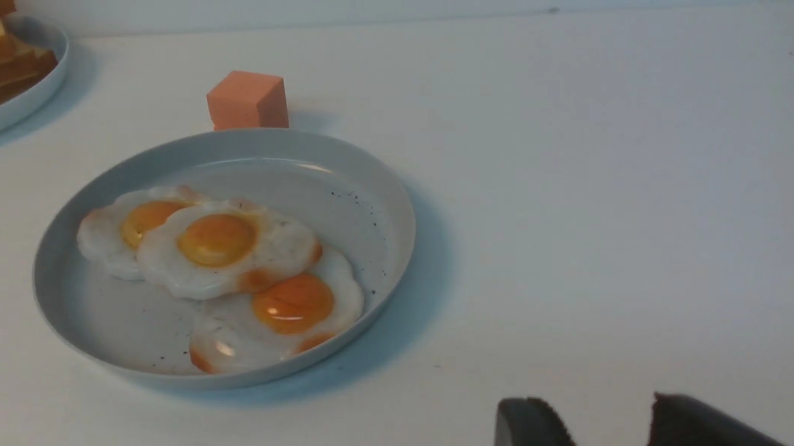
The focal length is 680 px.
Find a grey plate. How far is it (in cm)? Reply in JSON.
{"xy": [318, 189], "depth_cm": 38.0}
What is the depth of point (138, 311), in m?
0.323
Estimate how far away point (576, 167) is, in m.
0.380
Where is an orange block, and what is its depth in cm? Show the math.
Pixel: (248, 99)
Opposite edges: (207, 101), (285, 98)
Apparent size = √((285 - 207)² + (101 - 98)²) = 78 px
Real size ≈ 4.7 cm
Depth = focal length · real size / apparent size = 680 · 4.7 / 78 = 41.0 cm
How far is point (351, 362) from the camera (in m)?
0.295
